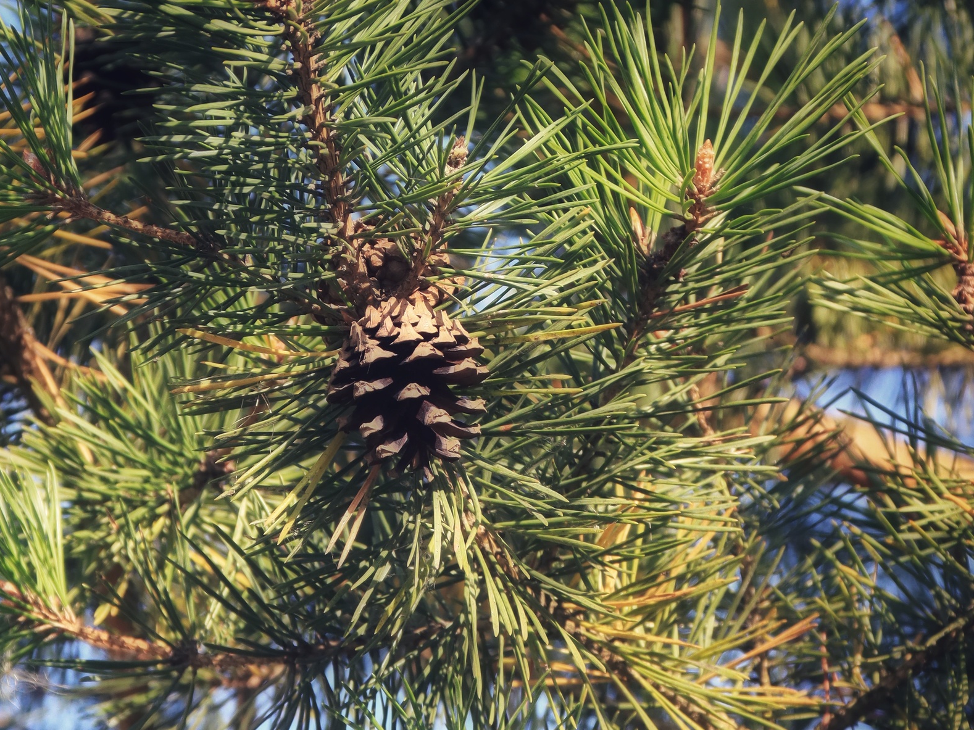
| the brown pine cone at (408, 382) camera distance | 46.3 cm |
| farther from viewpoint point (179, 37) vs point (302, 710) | point (302, 710) |
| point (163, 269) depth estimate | 49.4 cm |
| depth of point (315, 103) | 45.9 cm |
